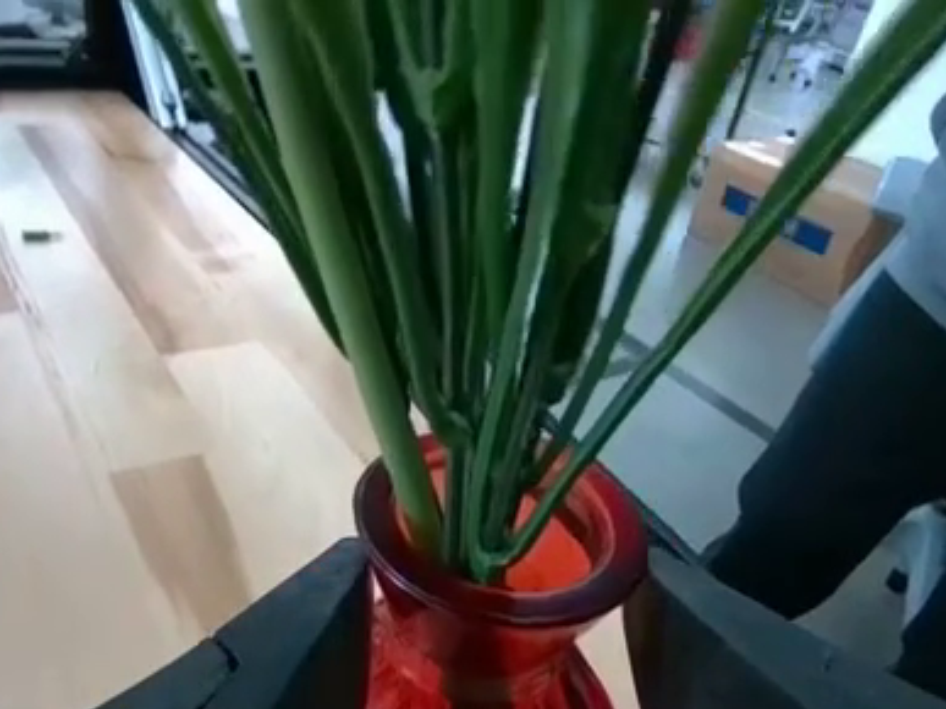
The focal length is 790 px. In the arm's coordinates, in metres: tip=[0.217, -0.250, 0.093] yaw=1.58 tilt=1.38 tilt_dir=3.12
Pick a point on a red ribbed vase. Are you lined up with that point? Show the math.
Red ribbed vase: pixel (490, 661)
Spot straight below the gripper: (510, 584)
Error right in the picture ~ -0.004 m
Error up in the picture ~ -0.016 m
Picture right, in the arm's axes = (cos(yaw), sin(yaw)) = (cos(1.58), sin(1.58)) = (-0.009, 1.000)
Picture up, in the arm's axes = (-sin(yaw), cos(yaw)) = (-1.000, -0.009)
Move = error right * picture right + error up * picture up = -0.004 * (-0.009, 1.000) + (-0.016) * (-1.000, -0.009) = (0.016, -0.004) m
Goal = tip + move = (0.217, -0.250) + (0.016, -0.004) = (0.233, -0.254) m
Length of the move = sqrt(0.016**2 + (-0.004)**2) = 0.016 m
Lined up (within 0.02 m)? 0.016 < 0.02, so yes
